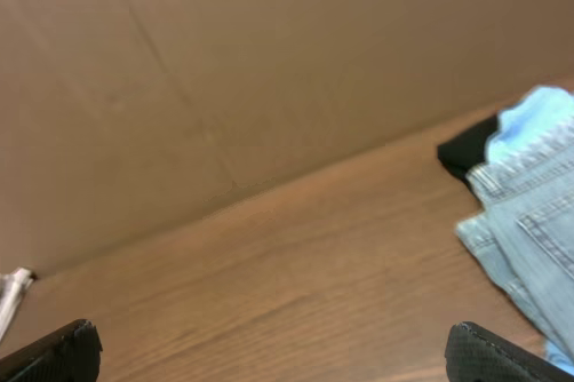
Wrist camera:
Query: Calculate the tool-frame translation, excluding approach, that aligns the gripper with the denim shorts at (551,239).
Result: 0.249 metres to the right, 0.094 metres down.
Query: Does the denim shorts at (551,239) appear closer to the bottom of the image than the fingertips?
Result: No.
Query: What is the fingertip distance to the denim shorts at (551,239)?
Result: 0.343 metres.
